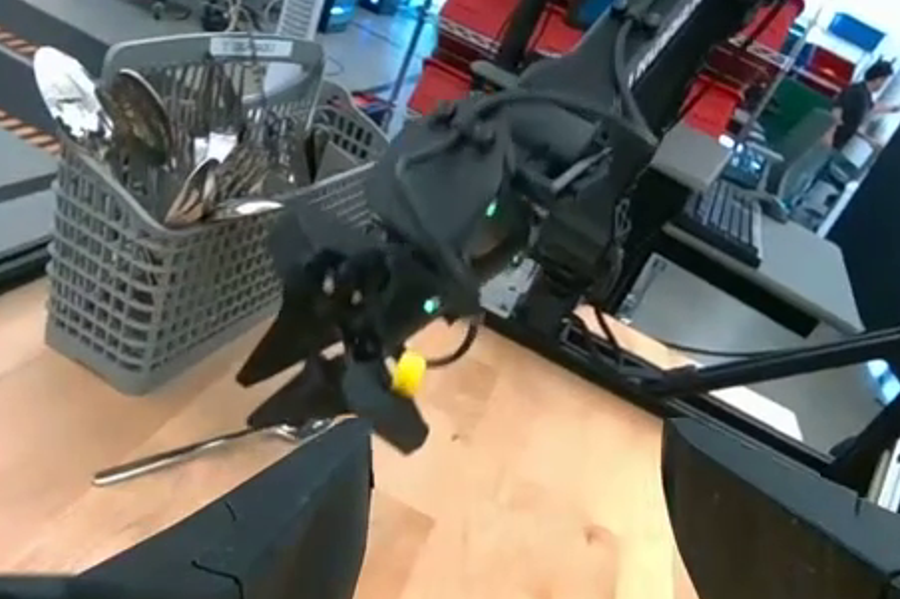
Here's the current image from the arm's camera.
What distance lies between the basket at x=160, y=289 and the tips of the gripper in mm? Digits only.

345

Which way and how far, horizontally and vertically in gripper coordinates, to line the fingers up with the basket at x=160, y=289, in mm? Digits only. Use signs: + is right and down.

[-194, 51]

